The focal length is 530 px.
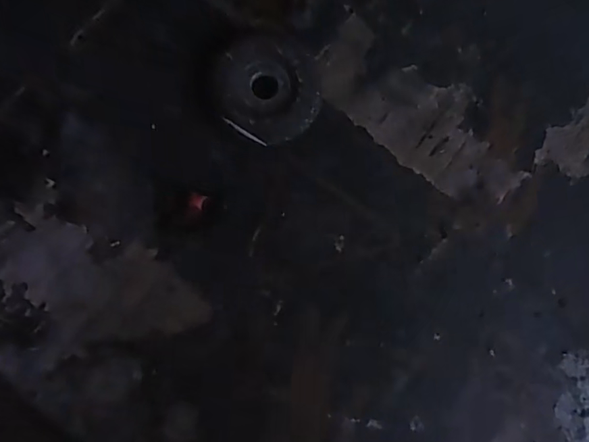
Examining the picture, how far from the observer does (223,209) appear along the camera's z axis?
1.066ft

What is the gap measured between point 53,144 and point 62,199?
0.110 ft

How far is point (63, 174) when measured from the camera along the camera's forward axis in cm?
32.4

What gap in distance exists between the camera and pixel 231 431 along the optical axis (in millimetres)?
313

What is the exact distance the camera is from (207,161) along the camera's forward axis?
1.071 ft

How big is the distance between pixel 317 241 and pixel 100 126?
147mm

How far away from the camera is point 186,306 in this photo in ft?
1.05

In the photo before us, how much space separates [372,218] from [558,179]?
5.08 inches

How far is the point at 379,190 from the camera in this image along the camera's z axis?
0.33 meters

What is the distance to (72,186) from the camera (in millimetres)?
323

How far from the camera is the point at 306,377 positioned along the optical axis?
1.041 ft

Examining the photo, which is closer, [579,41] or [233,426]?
[233,426]

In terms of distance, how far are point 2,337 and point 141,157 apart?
12.8 centimetres

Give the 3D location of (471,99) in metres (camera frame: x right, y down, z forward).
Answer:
(0.117, -0.080, 0.343)

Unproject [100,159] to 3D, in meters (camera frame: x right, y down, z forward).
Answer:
(-0.115, -0.037, 0.324)

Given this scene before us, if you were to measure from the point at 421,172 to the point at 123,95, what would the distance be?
7.51 inches

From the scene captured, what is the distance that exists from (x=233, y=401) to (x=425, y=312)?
129 millimetres

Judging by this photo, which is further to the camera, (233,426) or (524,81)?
(524,81)

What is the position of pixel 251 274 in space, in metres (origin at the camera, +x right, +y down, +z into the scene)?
(-0.026, 0.032, 0.323)

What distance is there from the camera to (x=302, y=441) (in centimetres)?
31.4
